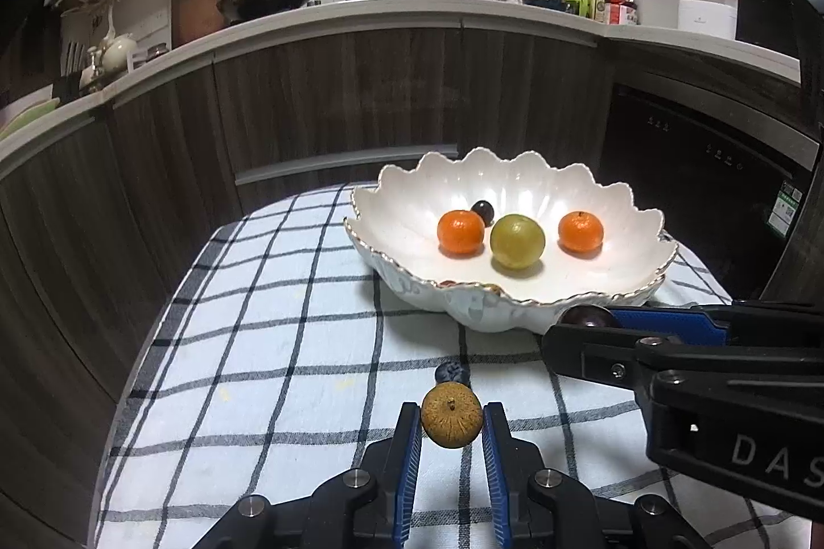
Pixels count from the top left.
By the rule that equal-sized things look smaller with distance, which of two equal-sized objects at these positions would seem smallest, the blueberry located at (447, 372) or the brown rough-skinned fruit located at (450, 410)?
the blueberry
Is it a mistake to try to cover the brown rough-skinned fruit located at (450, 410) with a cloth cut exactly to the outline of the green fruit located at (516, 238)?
no
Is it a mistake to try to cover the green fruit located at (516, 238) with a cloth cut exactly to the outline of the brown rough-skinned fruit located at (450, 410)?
yes
